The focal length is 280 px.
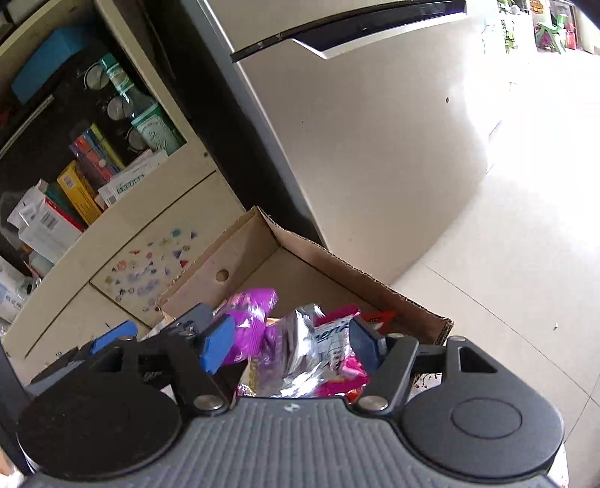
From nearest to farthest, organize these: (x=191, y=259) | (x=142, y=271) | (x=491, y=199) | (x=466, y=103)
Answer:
(x=142, y=271) < (x=191, y=259) < (x=466, y=103) < (x=491, y=199)

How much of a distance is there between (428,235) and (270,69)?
554 mm

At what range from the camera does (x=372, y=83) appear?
0.330 metres

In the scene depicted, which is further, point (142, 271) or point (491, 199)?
point (491, 199)

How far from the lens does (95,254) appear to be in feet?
1.084

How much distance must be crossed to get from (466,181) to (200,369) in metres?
0.802

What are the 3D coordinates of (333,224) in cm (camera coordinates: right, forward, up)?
(6.7, 43.4, 4.4)

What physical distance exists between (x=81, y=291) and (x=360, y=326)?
0.431 m

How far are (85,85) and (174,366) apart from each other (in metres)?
0.450

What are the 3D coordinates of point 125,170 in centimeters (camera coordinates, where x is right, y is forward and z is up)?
(-24.0, 32.8, 11.6)

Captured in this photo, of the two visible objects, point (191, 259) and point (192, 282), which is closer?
point (192, 282)

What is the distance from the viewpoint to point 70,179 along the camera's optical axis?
28.7 cm

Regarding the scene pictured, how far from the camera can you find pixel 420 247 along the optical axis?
638mm

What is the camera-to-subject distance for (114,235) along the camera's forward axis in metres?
0.339

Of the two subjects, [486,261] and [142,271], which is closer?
[142,271]

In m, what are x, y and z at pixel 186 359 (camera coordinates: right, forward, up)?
(-0.031, 0.073, -0.032)

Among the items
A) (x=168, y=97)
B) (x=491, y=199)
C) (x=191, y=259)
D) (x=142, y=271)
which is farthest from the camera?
(x=491, y=199)

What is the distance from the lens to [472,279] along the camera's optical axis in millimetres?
549

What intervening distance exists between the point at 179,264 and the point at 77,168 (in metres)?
0.234

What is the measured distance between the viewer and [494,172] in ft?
2.322

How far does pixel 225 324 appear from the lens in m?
0.117

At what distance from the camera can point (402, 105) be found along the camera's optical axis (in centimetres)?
38.3

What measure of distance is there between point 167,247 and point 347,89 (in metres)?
0.353
